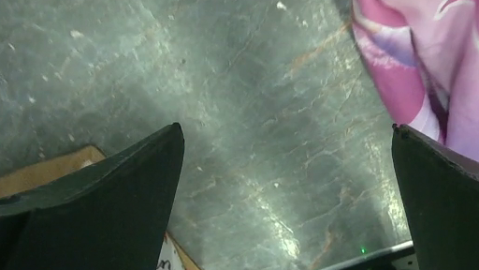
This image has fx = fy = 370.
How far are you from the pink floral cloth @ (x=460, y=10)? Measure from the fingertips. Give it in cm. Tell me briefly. It measures 15.2cm.
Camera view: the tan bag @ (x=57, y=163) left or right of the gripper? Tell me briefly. Hmm, left.
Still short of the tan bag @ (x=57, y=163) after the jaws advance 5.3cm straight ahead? Yes.
